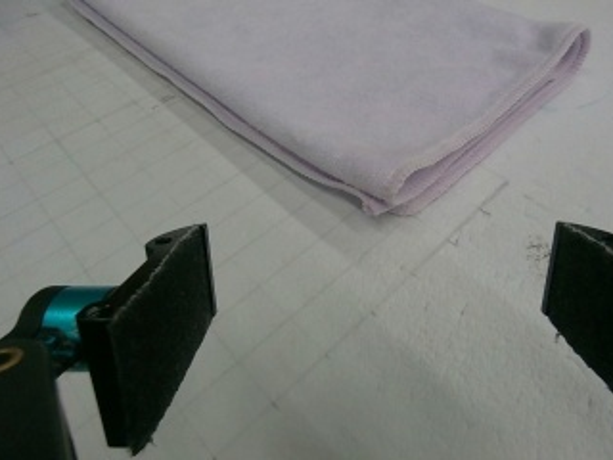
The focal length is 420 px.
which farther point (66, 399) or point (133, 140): point (133, 140)
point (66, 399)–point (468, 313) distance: 145 millimeters
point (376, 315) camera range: 154 millimeters
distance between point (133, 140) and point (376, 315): 164 millimeters
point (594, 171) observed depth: 190 millimeters
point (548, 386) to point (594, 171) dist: 115 millimeters
